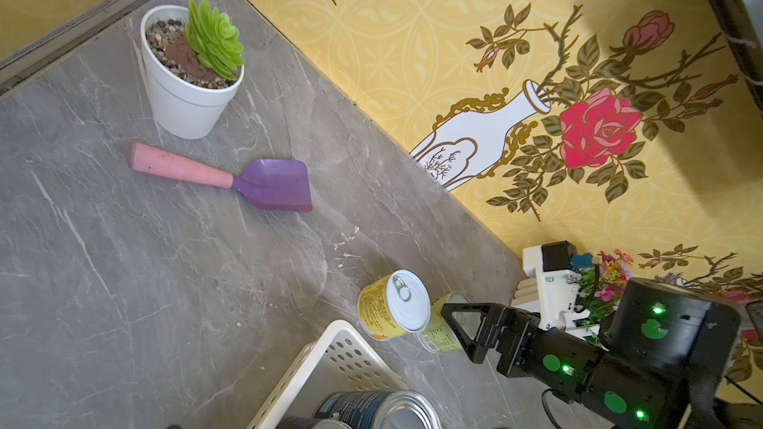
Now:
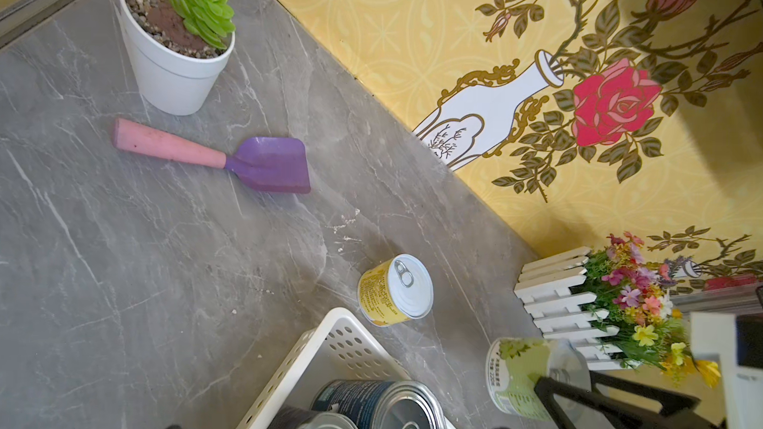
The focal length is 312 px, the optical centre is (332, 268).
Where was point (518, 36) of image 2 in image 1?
[506, 67]
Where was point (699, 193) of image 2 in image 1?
[684, 213]
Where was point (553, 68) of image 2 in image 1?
[540, 96]
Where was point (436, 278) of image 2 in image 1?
[433, 293]
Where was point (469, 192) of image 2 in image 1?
[464, 211]
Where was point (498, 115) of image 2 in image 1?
[490, 138]
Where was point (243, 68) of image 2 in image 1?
[250, 95]
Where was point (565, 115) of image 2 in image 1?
[554, 139]
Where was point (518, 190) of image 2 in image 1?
[511, 209]
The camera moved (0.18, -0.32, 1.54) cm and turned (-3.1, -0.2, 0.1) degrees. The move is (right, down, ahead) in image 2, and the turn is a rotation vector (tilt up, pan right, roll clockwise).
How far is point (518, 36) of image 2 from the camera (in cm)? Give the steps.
Match in image 1: (506, 67)
Lens distortion: small, but non-square pixels can throw off triangulation
Depth ≈ 44.2 cm
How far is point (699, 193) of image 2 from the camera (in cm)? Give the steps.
Match in image 1: (684, 213)
Lens distortion: small
Corrected for the turn = (684, 213) rotated by (3.1, 0.2, -0.1) degrees = (690, 195)
Shift in x = 690 − 699 = -9 px, too small to triangulate
Depth ≈ 53.5 cm
